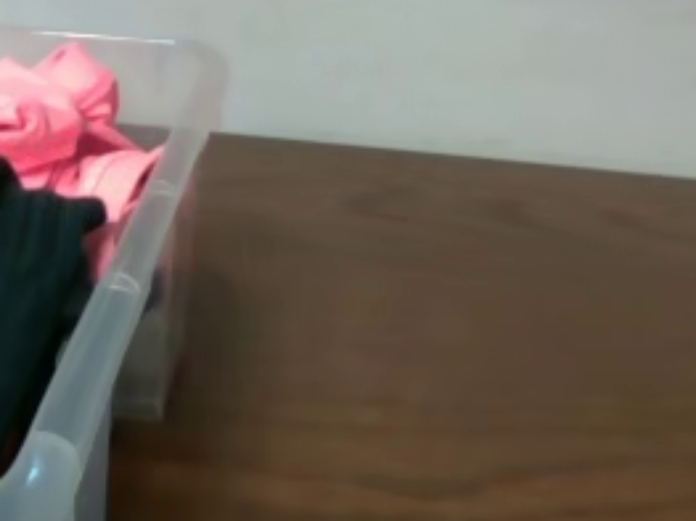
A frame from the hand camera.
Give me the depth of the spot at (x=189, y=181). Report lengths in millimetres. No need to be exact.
269 millimeters

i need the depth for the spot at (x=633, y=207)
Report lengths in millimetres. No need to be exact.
578 millimeters

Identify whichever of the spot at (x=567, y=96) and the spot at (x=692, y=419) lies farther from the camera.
The spot at (x=567, y=96)

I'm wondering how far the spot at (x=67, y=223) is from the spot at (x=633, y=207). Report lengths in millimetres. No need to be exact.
428 millimeters

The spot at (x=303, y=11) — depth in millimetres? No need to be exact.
579 millimeters

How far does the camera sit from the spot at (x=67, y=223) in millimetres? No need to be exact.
247 millimeters

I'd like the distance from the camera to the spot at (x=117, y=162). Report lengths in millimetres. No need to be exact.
312 millimeters

